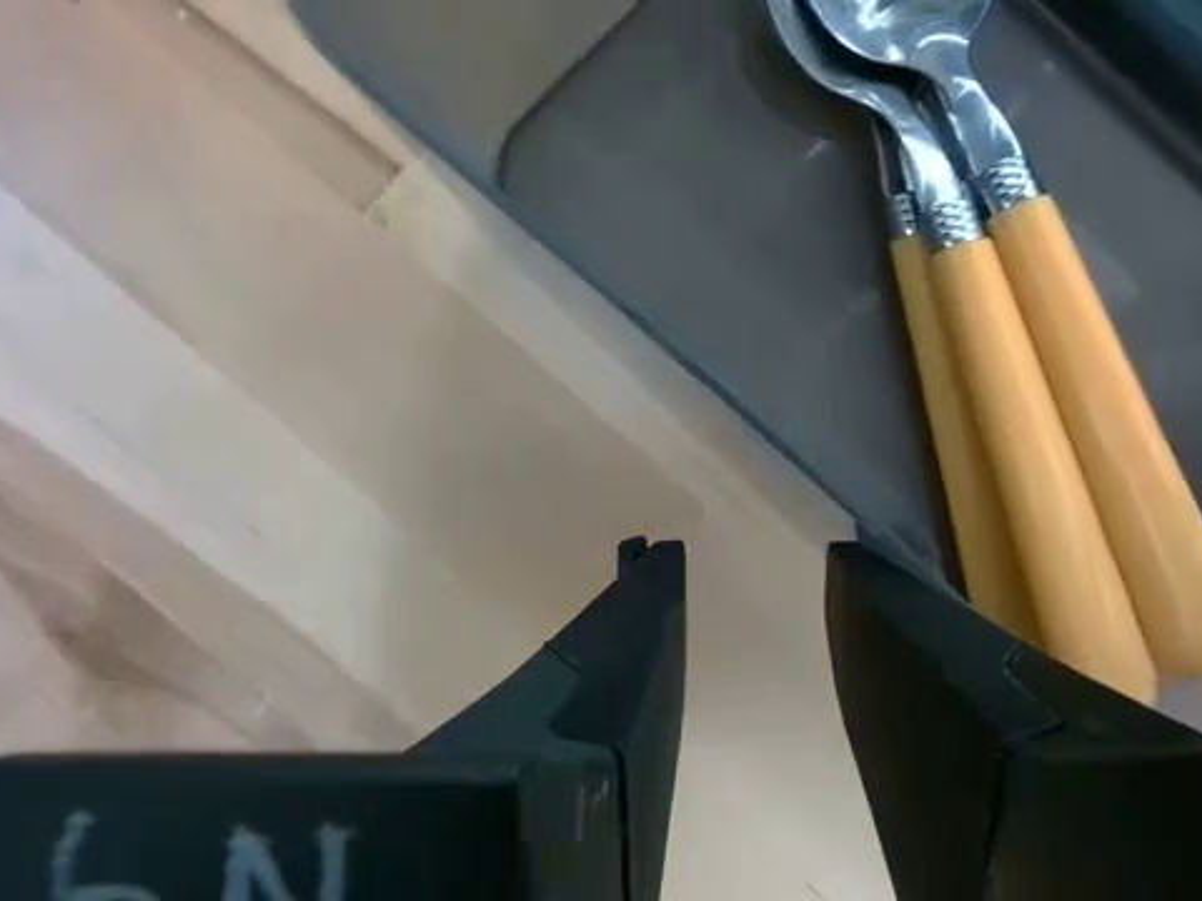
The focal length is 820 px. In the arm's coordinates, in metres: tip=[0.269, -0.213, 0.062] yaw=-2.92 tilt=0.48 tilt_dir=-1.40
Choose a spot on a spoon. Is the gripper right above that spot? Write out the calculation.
Spoon: at (1138, 489)
Where the gripper would land: (737, 568)
Gap right in the picture ≈ 0.071 m
Gap up in the picture ≈ 0.015 m
Picture right, in the arm's axes = (cos(yaw), sin(yaw)) = (cos(-2.92), sin(-2.92)) = (-0.976, -0.220)
Picture up, in the arm's axes = (-sin(yaw), cos(yaw)) = (0.220, -0.976)
Move = gap right * picture right + gap up * picture up = 0.071 * (-0.976, -0.220) + 0.015 * (0.220, -0.976) = (-0.066, -0.030) m
New position = tip + move = (0.269, -0.213) + (-0.066, -0.030) = (0.203, -0.243) m
Distance to move = sqrt((-0.066)^2 + (-0.030)^2) = 0.072 m
Lined up (within 0.02 m)? 0.072 >= 0.02, so no
